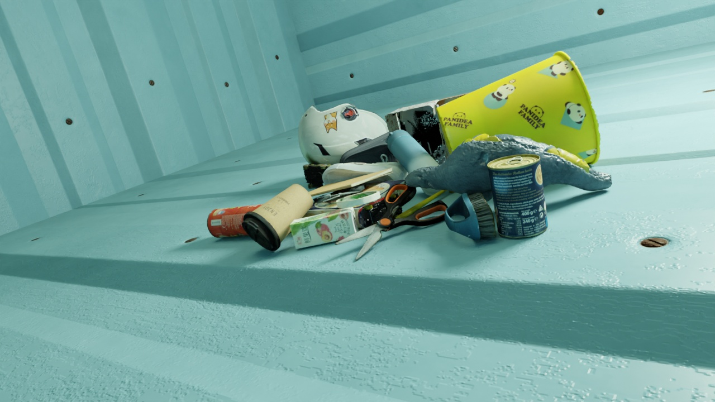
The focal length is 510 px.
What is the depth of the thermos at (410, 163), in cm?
115.2
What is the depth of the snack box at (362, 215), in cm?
109.9
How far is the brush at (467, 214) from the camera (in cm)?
82.2
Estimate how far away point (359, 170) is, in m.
1.22
